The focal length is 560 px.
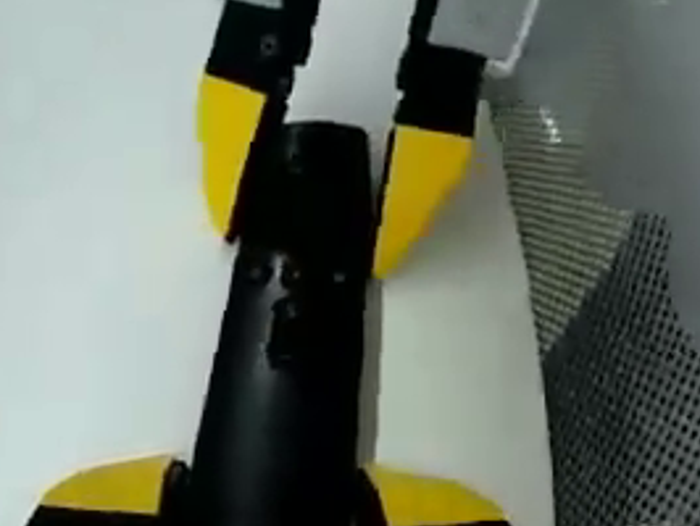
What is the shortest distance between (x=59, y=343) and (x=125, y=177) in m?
0.07

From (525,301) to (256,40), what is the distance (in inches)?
4.53

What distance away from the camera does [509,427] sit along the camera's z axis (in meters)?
0.15

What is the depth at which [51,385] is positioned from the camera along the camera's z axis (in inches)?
5.44

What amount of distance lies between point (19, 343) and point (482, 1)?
165 mm

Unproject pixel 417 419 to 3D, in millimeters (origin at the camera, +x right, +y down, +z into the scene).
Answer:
(19, 43, 148)

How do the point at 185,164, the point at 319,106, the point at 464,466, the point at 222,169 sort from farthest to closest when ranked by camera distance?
1. the point at 319,106
2. the point at 185,164
3. the point at 222,169
4. the point at 464,466

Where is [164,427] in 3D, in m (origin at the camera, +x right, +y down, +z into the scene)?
(-0.047, 0.045, 0.138)

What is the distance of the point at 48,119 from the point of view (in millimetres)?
202

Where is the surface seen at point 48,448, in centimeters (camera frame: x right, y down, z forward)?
(-7.8, 5.2, 12.8)

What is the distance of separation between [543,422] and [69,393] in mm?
133

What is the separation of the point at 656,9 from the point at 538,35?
70 millimetres

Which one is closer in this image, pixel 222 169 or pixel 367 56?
pixel 222 169

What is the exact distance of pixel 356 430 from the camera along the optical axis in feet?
0.45

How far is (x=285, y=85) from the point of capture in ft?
0.51

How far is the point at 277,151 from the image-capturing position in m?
0.18

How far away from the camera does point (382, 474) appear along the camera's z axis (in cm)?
11.0

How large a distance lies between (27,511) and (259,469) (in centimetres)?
6.3

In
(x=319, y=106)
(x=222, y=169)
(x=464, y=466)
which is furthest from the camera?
(x=319, y=106)

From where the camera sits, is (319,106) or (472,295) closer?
(472,295)

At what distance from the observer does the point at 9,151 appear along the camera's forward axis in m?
0.19

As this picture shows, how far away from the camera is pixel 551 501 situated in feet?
0.45

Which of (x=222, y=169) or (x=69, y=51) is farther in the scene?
(x=69, y=51)
